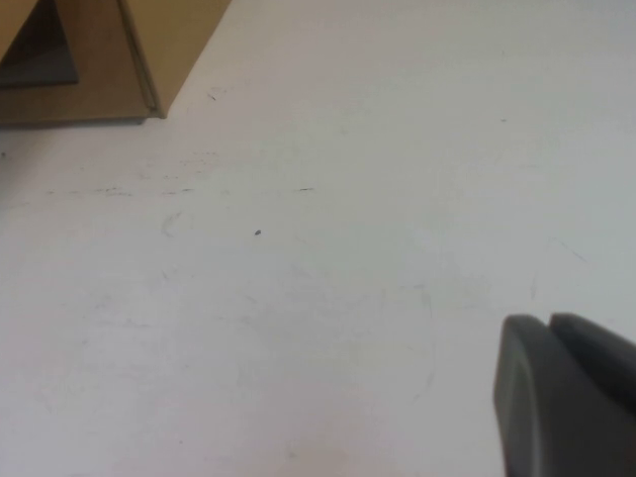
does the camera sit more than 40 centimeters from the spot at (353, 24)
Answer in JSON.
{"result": true}

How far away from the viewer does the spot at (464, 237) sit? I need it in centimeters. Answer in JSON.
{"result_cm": 33.7}

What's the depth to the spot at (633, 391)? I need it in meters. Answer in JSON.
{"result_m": 0.088}

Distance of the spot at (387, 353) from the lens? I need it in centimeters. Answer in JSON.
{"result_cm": 28.3}

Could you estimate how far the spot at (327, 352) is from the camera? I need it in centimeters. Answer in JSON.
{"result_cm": 28.8}

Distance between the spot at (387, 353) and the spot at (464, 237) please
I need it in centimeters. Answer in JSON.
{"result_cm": 9.0}

